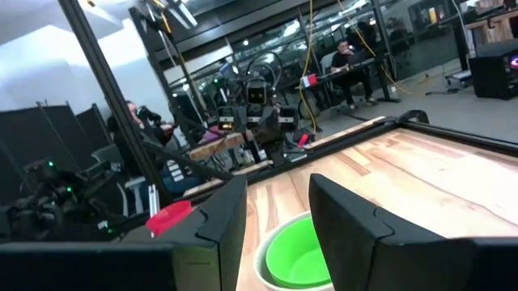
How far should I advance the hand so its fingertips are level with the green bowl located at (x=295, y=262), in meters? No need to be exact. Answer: about 0.17m
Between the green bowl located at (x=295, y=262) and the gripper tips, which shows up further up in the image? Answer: the gripper tips
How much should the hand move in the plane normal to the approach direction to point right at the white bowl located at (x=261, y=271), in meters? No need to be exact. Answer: 0.01m to the left, then 0.18m down
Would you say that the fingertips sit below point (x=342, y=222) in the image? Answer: no
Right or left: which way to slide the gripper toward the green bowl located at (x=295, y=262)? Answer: right
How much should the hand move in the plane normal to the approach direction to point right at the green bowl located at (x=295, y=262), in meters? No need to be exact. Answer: 0.04m to the right, then 0.21m down
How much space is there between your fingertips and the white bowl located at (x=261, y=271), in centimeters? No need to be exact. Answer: about 23cm
